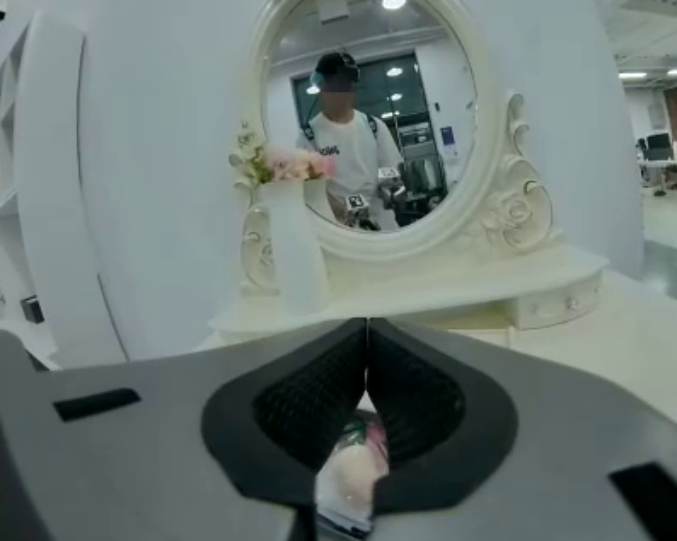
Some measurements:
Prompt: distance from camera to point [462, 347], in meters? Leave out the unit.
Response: 0.084

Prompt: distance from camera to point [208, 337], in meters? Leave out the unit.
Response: 0.668

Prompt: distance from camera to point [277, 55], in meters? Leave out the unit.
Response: 0.430

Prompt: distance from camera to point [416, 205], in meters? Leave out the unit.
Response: 0.494

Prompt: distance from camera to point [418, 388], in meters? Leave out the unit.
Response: 0.082

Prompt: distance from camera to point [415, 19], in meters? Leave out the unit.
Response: 0.346

